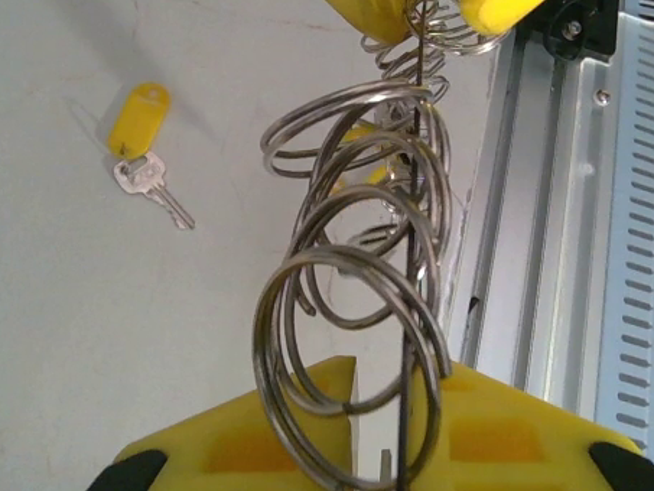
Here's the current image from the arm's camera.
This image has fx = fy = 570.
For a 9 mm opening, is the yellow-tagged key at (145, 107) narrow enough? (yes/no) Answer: No
